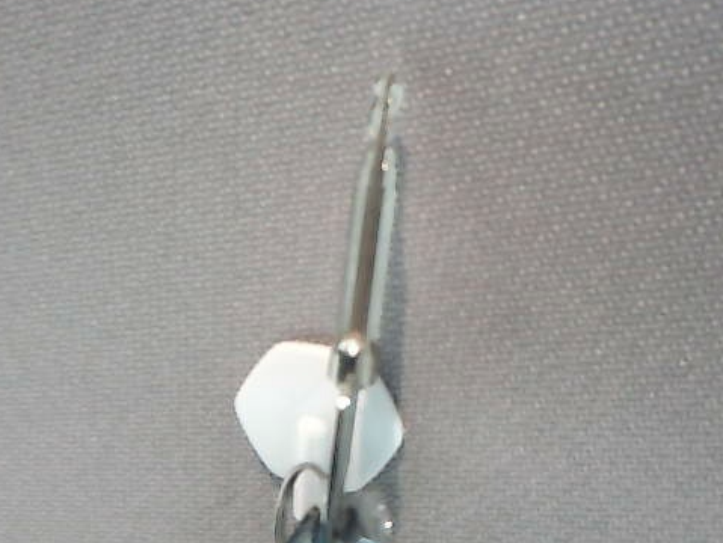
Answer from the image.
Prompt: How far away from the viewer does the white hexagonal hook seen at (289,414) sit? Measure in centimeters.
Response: 13.0

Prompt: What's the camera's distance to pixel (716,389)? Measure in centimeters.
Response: 10.9

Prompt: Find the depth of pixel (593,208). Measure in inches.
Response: 4.1

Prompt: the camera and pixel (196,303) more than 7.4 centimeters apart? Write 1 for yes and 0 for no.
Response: 1

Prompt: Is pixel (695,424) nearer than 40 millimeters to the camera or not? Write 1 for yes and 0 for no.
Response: 0

